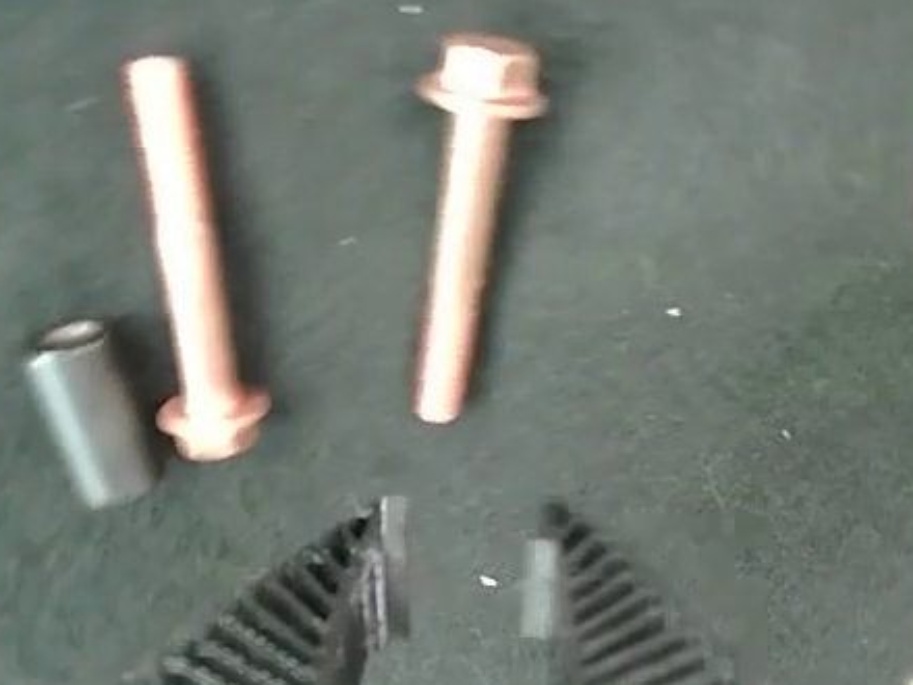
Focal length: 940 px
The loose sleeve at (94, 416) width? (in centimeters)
~2 cm
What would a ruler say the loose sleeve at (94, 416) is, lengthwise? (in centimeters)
~4 cm
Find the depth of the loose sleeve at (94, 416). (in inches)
~7 in
